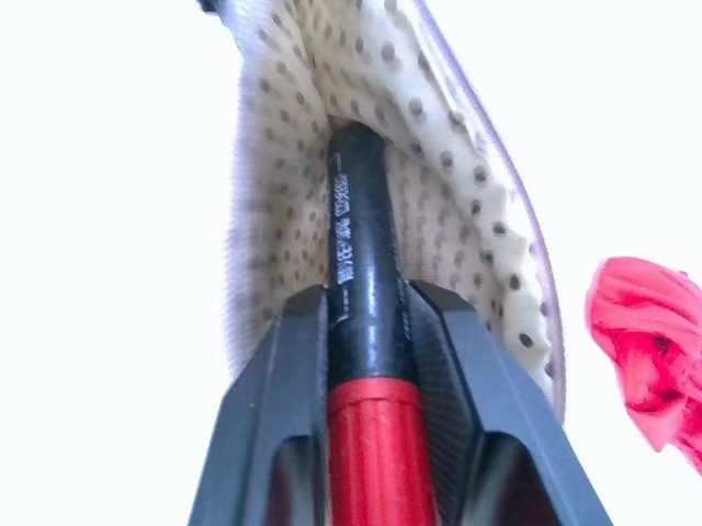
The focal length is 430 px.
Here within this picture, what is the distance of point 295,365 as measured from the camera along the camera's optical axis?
0.220ft

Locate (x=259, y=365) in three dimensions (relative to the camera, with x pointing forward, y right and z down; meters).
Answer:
(0.068, -0.014, 0.016)

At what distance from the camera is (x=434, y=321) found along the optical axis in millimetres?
78

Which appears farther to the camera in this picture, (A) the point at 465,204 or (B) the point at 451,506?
(A) the point at 465,204

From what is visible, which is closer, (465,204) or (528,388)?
(528,388)

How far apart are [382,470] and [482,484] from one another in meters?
0.016

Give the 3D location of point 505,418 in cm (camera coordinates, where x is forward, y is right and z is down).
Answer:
(5.9, 2.2, 2.1)

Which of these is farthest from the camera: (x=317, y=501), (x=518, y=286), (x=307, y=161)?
(x=307, y=161)

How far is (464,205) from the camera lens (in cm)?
9.3

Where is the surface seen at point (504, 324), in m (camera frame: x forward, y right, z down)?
(0.087, 0.032, 0.013)

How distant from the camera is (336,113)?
0.371 ft

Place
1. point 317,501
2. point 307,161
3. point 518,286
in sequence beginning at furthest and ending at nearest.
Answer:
point 307,161
point 518,286
point 317,501

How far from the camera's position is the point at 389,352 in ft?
0.267

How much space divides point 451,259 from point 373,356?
1.45 inches

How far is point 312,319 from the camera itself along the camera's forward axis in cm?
7.7

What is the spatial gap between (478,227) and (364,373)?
0.128 ft

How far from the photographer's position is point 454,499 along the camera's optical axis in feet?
0.213

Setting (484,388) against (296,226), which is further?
(296,226)

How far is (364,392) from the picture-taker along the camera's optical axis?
0.245ft

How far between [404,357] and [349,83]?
0.216 feet

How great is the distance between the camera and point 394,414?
0.072 meters

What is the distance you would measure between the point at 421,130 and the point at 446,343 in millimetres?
47

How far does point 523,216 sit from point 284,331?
0.050 meters
